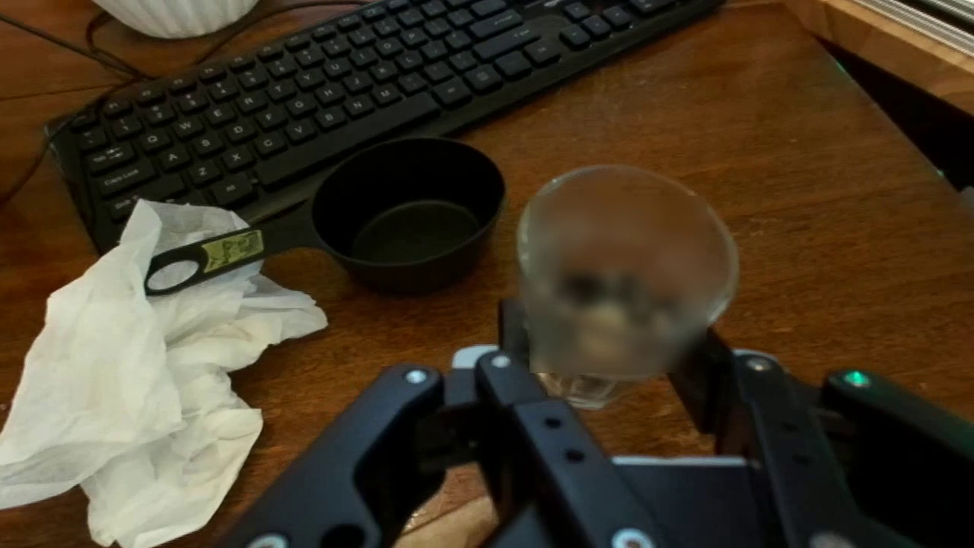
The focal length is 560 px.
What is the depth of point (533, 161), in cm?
33.2
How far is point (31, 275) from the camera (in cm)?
28.5
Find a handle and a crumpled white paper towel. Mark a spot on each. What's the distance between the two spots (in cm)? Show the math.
Handle: at (230, 252), depth ≈ 24.8 cm
Crumpled white paper towel: at (153, 365), depth ≈ 21.0 cm
Offset in the image plane ≈ 4.6 cm
Depth offset = 24.8 − 21.0 = 3.8 cm
Distance = √(offset in the image plane² + depth offset²) = √(4.6² + 3.8²) = 6.0 cm
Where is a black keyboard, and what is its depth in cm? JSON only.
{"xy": [304, 100], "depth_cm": 33.5}
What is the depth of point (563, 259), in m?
0.158
